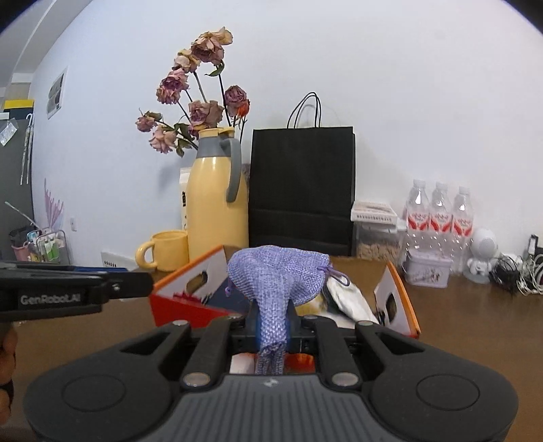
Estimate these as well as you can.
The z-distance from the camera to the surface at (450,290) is 0.45 m.
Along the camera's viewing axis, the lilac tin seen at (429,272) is 0.47 m out.
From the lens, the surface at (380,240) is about 0.51 m away.
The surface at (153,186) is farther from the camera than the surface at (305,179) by 0.33 m.
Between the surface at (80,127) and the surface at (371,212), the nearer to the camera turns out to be the surface at (371,212).
